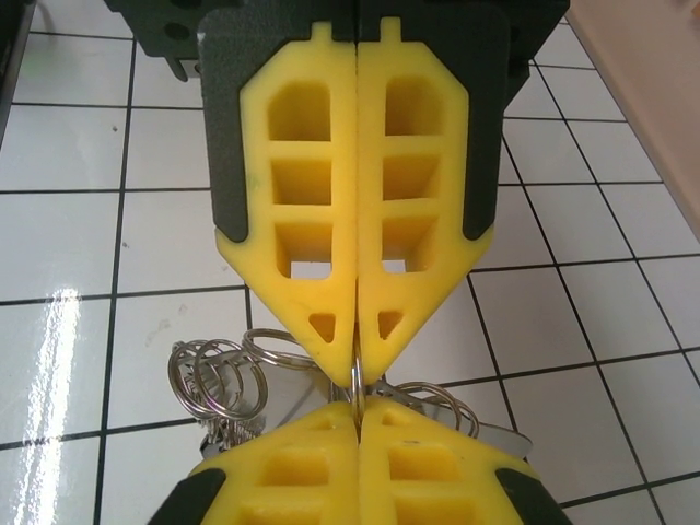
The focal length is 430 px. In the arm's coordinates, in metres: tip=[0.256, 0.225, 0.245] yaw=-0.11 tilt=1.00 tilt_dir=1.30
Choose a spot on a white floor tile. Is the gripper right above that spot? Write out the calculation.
White floor tile: at (582, 458)
Where the gripper would land: (275, 487)
Gap right in the picture: about 0.241 m
Gap up in the picture: about 0.020 m
Picture right, in the arm's axes = (cos(yaw), sin(yaw)) = (cos(-0.11), sin(-0.11)) = (0.994, -0.110)
Picture up, in the arm's axes = (-sin(yaw), cos(yaw)) = (0.110, 0.994)
Move = gap right * picture right + gap up * picture up = 0.241 * (0.994, -0.110) + 0.020 * (0.110, 0.994) = (0.242, -0.007) m
Target = tip + move = (0.256, 0.225) + (0.242, -0.007) = (0.498, 0.218) m
Distance to move = sqrt(0.242^2 + (-0.007)^2) = 0.242 m
Lined up (within 0.02 m)? 0.242 >= 0.02, so no
